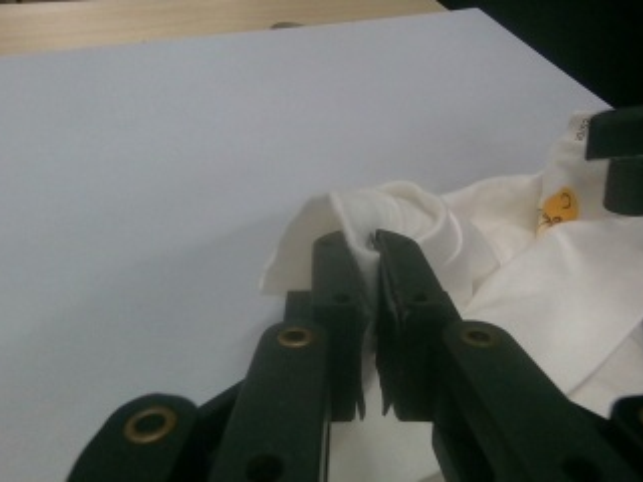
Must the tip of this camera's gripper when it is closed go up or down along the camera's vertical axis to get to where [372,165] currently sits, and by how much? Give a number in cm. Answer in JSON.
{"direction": "up", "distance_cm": 5.8}

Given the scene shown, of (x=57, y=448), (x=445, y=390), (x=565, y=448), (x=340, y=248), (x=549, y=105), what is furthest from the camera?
(x=549, y=105)

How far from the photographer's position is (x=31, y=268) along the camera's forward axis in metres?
0.192

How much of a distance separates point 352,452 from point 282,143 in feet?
0.610

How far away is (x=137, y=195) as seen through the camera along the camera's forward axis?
22.9 cm

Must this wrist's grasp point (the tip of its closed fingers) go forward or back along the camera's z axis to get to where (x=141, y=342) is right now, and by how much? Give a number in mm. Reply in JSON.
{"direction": "forward", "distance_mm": 71}

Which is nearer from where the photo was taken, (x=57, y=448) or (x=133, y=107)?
(x=57, y=448)

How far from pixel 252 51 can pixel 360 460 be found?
29.5 centimetres

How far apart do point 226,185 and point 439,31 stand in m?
0.318

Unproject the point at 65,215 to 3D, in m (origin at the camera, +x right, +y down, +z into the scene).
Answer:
(-0.125, -0.012, 0.212)

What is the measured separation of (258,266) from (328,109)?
5.84 inches

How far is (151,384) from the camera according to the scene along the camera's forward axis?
0.576ft

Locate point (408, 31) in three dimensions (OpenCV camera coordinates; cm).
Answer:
(8.6, -20.6, 42.6)

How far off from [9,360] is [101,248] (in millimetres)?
60

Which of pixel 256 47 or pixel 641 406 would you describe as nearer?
pixel 641 406

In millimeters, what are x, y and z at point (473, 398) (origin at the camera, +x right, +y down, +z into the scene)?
(21, 22, 61)

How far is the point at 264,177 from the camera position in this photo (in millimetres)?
259

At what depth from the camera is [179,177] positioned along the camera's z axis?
0.799ft

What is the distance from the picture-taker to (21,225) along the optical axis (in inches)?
7.99

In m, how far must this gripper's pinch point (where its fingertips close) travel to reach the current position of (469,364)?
0.051

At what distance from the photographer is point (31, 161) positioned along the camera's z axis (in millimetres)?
226

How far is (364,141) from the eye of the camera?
30.4 cm

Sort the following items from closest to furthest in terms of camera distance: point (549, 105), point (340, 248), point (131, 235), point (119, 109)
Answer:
1. point (340, 248)
2. point (131, 235)
3. point (119, 109)
4. point (549, 105)

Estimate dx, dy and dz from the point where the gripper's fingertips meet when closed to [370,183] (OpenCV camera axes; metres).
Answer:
(0.022, -0.044, 0.165)

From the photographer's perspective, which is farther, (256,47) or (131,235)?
(256,47)

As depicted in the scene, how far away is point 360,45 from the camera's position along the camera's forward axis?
384 mm

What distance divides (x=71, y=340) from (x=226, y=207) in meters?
0.099
